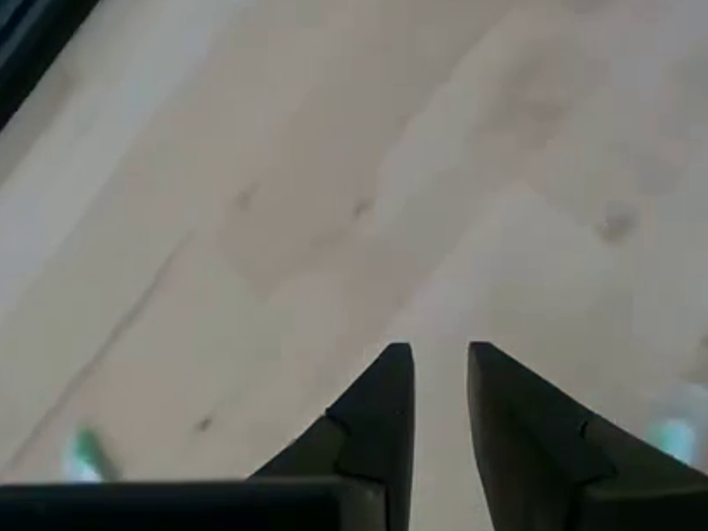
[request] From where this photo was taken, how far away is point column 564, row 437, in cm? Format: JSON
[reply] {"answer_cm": 7}
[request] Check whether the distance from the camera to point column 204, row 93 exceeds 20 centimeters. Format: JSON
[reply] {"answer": true}
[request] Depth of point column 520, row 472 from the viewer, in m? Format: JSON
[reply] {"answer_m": 0.07}
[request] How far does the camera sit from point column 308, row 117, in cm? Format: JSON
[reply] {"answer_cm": 24}
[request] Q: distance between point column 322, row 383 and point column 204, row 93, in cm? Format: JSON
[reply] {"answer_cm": 14}
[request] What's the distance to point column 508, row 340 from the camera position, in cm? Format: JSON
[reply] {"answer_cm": 21}
